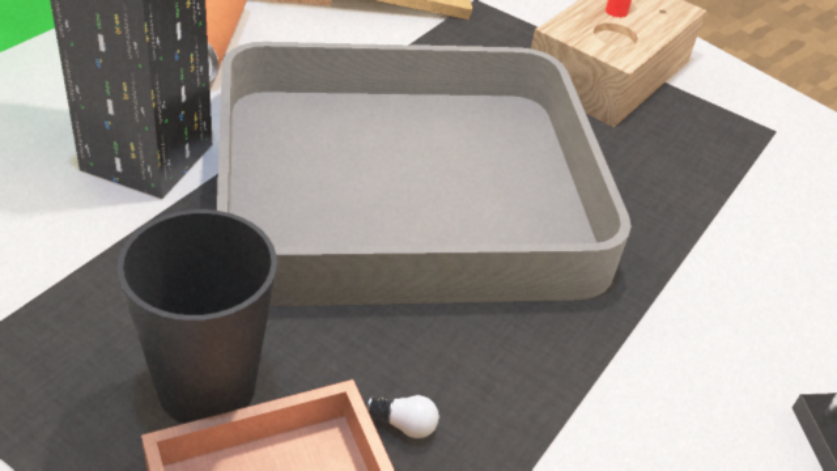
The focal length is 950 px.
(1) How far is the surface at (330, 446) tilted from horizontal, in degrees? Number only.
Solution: 0
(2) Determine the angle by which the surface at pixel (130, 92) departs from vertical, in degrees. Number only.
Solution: 0
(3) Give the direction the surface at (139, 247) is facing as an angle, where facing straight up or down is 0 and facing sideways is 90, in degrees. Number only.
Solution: 83
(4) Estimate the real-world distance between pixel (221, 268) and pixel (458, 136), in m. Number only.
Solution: 0.29
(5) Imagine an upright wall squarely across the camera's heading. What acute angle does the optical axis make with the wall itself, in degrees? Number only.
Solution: 47
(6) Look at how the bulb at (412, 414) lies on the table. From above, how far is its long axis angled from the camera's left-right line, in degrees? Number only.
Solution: 11
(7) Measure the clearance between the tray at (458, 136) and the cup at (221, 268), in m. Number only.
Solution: 0.04
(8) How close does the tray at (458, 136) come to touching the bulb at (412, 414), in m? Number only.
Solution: 0.08
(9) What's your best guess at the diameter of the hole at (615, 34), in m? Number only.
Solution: 0.04
